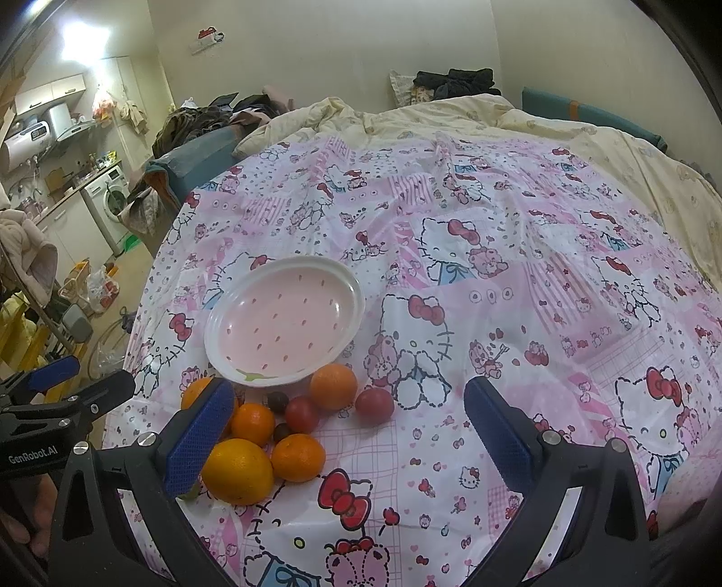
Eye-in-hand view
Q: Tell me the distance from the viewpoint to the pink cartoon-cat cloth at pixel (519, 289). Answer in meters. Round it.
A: 0.28 meters
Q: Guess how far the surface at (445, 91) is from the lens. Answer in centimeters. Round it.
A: 107 centimeters
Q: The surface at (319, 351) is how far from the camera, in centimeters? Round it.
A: 29 centimeters
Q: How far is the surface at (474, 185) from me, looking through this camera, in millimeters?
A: 464 millimeters
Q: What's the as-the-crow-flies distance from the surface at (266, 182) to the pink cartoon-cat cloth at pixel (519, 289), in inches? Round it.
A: 23 inches
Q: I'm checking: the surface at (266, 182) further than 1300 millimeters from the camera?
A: no
